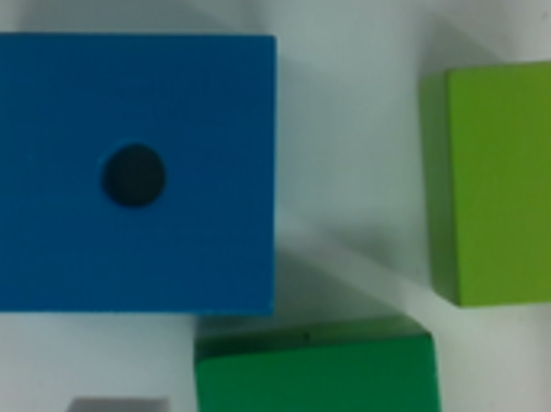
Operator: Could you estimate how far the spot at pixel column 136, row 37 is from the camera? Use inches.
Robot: 9.4 in from the camera.
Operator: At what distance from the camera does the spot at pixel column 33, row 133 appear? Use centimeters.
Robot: 23.8 cm, roughly.
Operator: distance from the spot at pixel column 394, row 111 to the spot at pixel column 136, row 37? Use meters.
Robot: About 0.077 m apart.
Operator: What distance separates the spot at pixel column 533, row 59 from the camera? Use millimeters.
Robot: About 274 mm from the camera.
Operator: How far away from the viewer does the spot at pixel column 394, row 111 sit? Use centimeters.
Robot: The depth is 27.3 cm.
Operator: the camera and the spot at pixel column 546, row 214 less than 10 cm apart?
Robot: no
